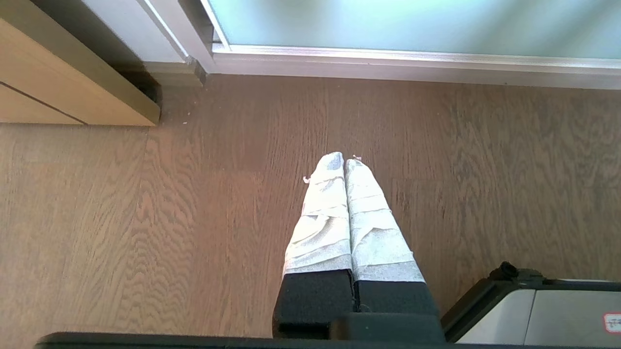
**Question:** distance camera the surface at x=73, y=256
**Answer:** About 66.0cm from the camera.

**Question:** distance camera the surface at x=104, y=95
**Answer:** About 54.4cm from the camera.

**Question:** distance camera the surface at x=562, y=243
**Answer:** About 64.7cm from the camera.

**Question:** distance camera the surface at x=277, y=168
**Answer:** About 68.9cm from the camera.

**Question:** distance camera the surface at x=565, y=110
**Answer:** About 69.9cm from the camera.

